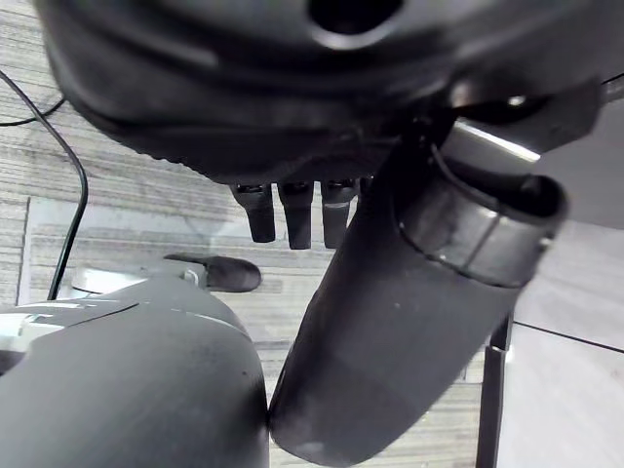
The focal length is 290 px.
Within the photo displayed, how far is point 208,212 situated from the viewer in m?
0.57

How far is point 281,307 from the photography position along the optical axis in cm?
62.2

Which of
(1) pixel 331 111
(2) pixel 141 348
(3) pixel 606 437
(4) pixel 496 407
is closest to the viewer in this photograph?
(1) pixel 331 111

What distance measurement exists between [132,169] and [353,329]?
0.62 metres

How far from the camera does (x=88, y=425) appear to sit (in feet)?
0.41

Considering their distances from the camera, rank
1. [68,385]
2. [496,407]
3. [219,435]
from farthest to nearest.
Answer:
[496,407] → [68,385] → [219,435]

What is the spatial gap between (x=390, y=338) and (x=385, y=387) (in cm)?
1.6

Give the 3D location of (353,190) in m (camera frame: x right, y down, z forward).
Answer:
(0.013, -0.028, 0.149)

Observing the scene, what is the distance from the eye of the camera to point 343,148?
7.1 cm

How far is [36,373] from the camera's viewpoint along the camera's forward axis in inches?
4.22

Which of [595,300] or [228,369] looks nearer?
[228,369]

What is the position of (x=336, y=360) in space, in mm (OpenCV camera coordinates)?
(2, 29, 74)

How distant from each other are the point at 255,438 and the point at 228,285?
16.08 inches

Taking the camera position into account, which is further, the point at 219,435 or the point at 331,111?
the point at 219,435

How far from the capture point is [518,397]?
69.1cm

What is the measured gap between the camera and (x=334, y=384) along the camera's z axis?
0.08 m

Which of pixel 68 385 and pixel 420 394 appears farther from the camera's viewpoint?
pixel 68 385

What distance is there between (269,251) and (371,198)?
1.841 feet

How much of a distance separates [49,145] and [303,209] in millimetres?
610

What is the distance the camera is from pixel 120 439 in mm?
123

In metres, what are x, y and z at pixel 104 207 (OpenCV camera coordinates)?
(-0.402, -0.070, 0.534)

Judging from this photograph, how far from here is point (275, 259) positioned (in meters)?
0.61

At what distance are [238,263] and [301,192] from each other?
0.39m
